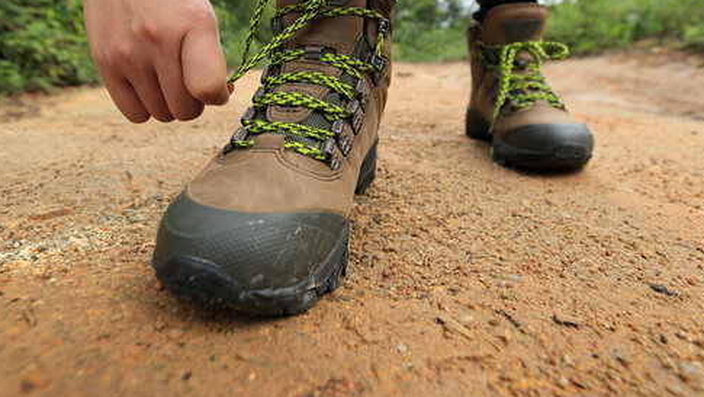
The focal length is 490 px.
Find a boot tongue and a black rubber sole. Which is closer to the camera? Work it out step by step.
Boot tongue: pixel (320, 29), depth ≈ 36.6 cm
Black rubber sole: pixel (263, 300), depth ≈ 24.2 cm
Compare the depths: 24.2 < 36.6
Closer to the camera: black rubber sole
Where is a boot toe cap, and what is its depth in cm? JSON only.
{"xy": [243, 249], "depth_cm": 24.7}
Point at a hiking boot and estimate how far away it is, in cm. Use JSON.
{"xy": [289, 143], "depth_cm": 31.3}
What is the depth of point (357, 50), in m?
0.376
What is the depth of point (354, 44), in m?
0.374
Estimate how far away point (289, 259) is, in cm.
25.4
